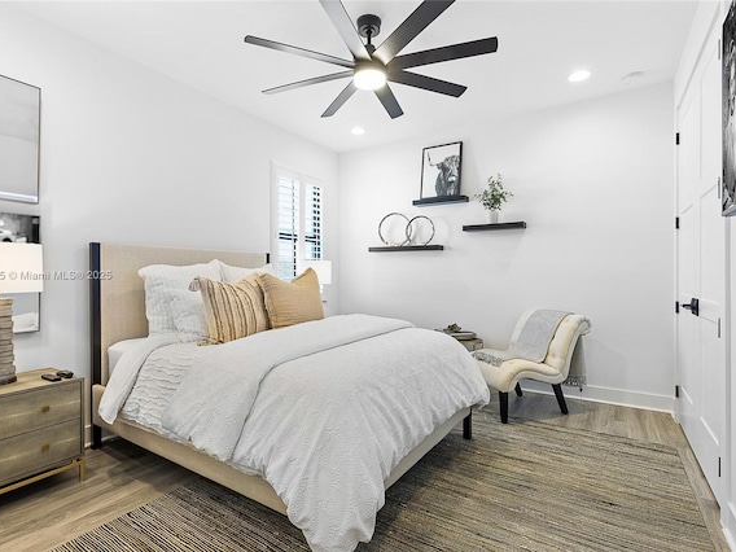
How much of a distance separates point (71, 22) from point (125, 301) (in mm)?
1835

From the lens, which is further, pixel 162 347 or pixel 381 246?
pixel 381 246

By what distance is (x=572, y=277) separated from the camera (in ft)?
13.1

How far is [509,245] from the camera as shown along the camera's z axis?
14.1 ft

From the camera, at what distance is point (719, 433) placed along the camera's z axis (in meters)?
2.06

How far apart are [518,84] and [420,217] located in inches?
68.1

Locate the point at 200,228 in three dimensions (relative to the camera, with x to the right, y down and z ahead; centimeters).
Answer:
(-148, -42, 364)

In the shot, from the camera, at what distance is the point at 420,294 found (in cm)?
486

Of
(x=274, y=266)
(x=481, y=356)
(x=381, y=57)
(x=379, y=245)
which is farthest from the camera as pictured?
(x=379, y=245)

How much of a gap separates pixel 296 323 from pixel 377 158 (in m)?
2.92

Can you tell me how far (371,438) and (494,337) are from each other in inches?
118

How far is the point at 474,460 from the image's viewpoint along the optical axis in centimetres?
262

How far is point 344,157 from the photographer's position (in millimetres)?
5428

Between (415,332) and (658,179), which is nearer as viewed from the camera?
(415,332)

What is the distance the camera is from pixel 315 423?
1.63m

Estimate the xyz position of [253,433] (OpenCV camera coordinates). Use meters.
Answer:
(-0.49, 0.67, 1.77)

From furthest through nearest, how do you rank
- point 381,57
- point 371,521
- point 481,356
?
point 481,356, point 381,57, point 371,521

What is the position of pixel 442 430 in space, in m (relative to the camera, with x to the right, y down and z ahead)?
(0.44, 0.93, 2.50)

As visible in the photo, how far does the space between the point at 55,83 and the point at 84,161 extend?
0.49 metres

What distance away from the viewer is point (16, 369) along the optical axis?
7.87 feet

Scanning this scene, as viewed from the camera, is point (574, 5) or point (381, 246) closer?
point (574, 5)

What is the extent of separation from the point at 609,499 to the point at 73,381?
9.64 ft

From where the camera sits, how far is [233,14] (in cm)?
256
